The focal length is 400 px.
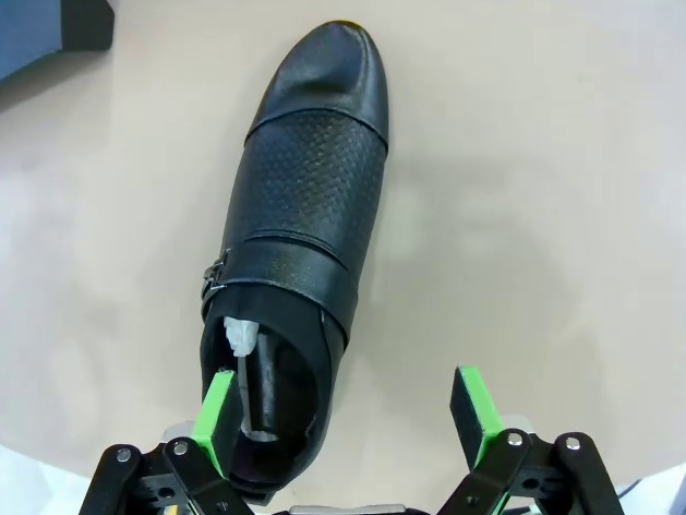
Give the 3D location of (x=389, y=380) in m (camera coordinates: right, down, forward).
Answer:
(0.032, 0.084, 0.261)

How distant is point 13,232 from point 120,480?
0.340m

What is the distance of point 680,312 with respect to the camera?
230 mm

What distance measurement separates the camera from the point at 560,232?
235mm

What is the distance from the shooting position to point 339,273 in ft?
0.601

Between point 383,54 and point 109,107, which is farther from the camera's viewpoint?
point 109,107

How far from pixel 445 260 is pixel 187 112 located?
0.202 metres

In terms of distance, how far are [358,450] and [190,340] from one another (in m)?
0.149

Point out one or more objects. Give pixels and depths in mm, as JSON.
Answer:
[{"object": "black glossy shoe", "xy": [302, 213], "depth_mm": 186}]

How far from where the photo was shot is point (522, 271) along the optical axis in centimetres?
24.1

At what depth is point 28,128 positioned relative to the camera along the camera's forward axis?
0.266 m

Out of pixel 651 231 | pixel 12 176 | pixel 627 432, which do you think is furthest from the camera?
pixel 12 176

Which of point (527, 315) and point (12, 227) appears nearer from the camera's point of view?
point (527, 315)

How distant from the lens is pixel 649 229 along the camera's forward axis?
8.90 inches

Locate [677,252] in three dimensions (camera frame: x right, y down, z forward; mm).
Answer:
(256, -6, 225)

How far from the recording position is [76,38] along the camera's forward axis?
8.07 inches

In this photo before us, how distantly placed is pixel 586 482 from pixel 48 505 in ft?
2.255

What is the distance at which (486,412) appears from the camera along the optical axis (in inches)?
4.11
